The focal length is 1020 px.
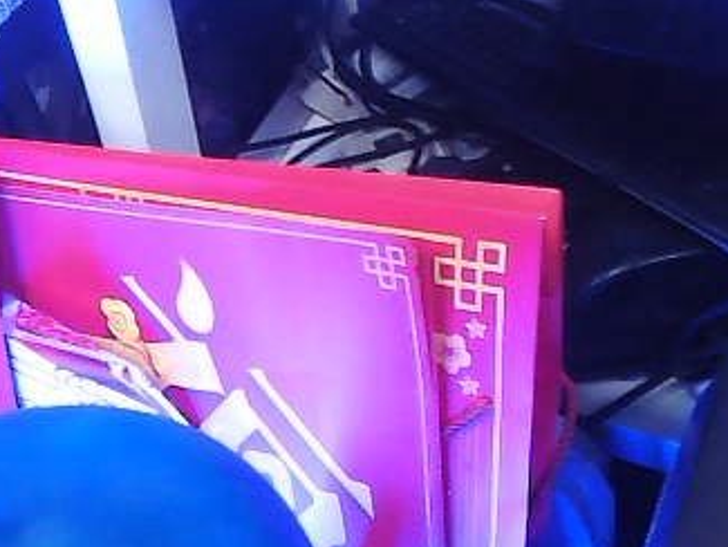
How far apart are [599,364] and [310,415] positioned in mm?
258

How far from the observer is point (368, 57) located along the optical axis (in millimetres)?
910

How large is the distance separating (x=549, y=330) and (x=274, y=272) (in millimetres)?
138

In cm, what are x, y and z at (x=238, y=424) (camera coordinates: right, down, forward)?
(-7.1, 8.6, 57.5)

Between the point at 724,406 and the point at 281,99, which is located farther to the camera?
the point at 281,99

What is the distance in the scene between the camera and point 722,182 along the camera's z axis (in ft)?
2.186

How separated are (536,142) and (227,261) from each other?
29.0 centimetres

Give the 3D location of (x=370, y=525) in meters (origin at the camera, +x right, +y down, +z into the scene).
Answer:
(0.004, 0.139, 0.563)

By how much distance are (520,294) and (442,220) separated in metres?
0.048

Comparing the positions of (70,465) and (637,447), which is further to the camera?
(637,447)

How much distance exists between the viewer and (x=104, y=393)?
23.07 inches

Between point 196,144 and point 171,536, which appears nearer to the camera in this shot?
point 171,536

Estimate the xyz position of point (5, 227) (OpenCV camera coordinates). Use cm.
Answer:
(-21.4, -2.8, 59.5)

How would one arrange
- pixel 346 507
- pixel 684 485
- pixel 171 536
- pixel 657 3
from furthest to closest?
pixel 657 3 > pixel 346 507 > pixel 684 485 > pixel 171 536

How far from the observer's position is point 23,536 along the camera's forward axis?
302 mm

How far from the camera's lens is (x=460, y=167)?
30.58 inches

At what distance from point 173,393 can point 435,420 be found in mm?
167

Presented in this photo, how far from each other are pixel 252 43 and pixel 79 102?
232 millimetres

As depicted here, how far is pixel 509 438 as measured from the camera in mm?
497

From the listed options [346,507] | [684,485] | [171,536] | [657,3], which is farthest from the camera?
[657,3]

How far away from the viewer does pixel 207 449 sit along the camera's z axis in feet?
1.193

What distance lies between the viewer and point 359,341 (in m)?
0.509

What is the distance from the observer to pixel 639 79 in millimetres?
758
